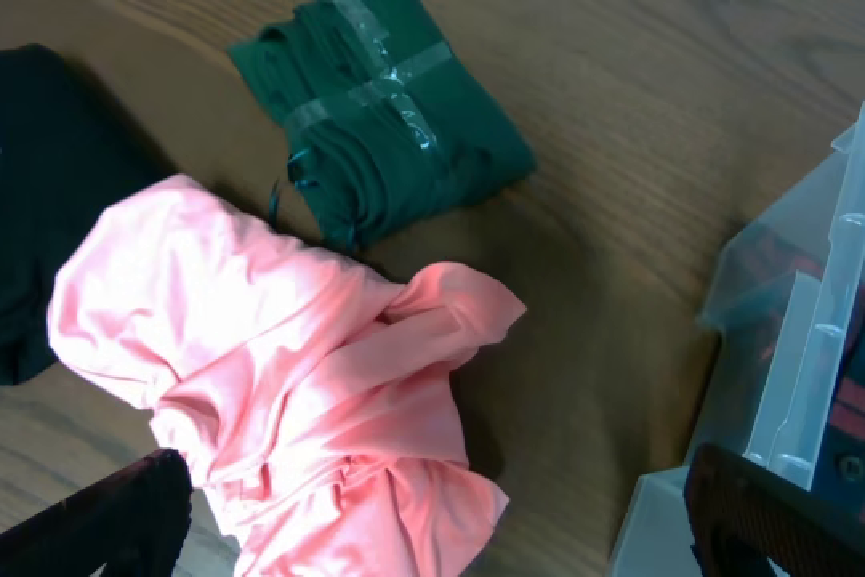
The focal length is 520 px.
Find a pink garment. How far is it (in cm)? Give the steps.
Pixel: (285, 355)
Edge pixels: (50, 324), (465, 457)
Size in pixels = sqrt((465 - 50)^2 + (457 - 324)^2) = 436 px
True size ≈ 20.4 cm
Depth = focal length * true size / size in pixels = 520 * 20.4 / 436 = 24.3 cm
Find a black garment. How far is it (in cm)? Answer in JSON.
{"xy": [0, 223], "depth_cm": 25.2}
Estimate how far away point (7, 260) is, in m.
0.247
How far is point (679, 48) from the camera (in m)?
0.394
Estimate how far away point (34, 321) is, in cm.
25.3
